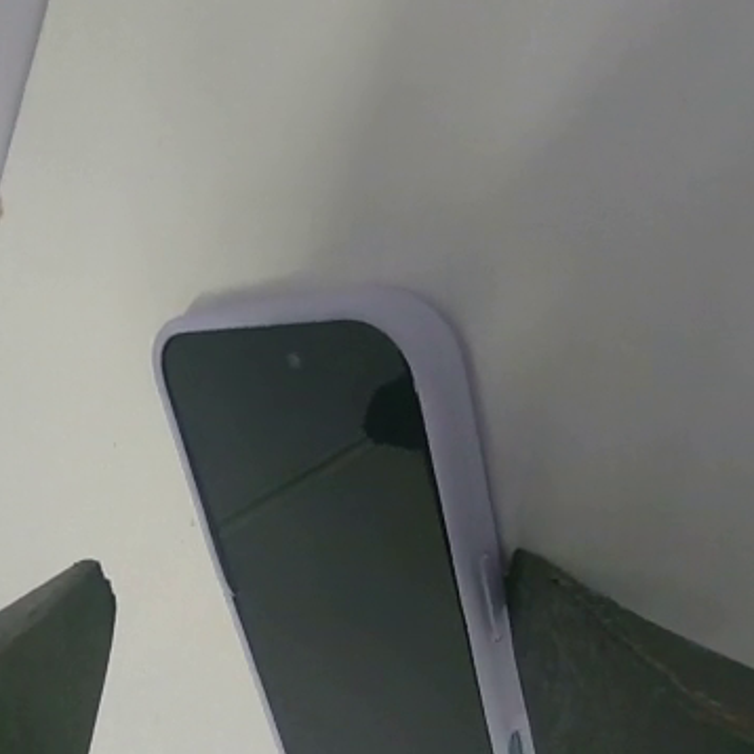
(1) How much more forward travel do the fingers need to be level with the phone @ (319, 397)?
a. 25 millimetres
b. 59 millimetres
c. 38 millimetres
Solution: a. 25 millimetres
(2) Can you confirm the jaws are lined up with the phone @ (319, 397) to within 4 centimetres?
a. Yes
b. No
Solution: a. Yes
